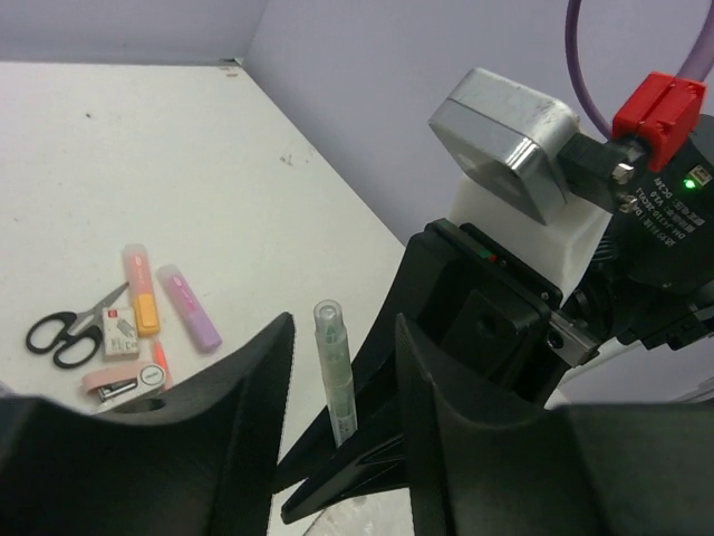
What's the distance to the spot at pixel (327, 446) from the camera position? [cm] Approximately 17.8 centimeters.
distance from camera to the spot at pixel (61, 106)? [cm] Depth: 58.0 centimeters.
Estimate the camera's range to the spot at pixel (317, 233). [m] Roughly 0.710 meters.
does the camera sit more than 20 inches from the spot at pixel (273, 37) yes
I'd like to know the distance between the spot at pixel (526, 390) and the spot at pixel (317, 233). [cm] It comes to 56.5 centimeters.
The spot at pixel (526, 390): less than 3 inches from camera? no
